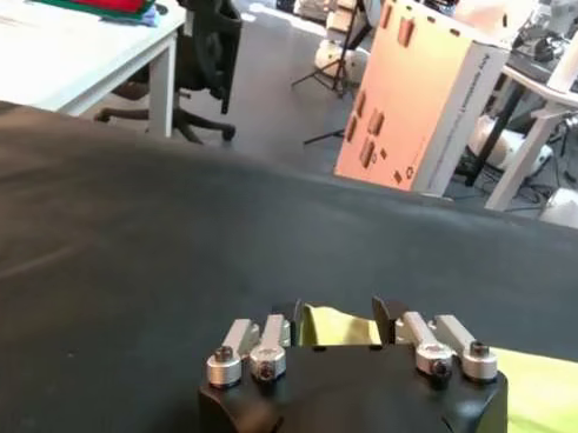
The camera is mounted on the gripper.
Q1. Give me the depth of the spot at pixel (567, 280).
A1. 31.6cm

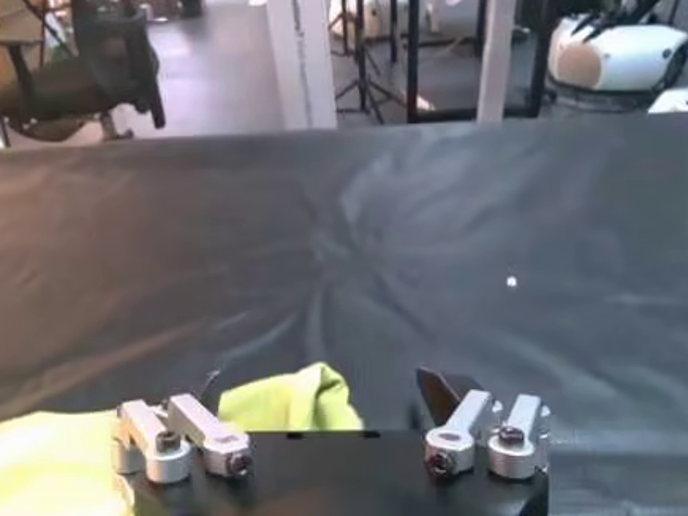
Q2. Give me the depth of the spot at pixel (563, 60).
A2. 246.1cm

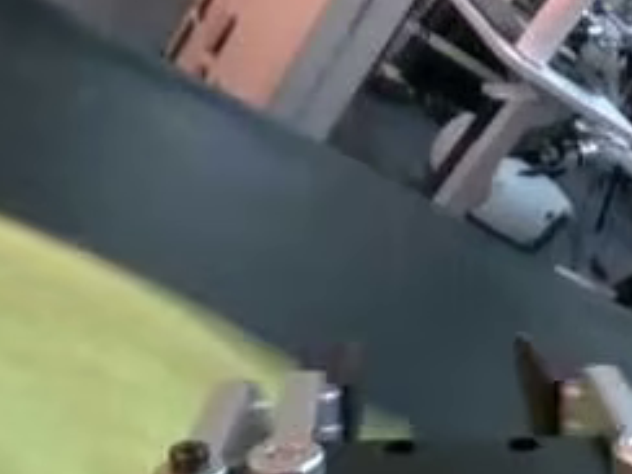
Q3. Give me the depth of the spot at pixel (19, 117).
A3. 41.4cm

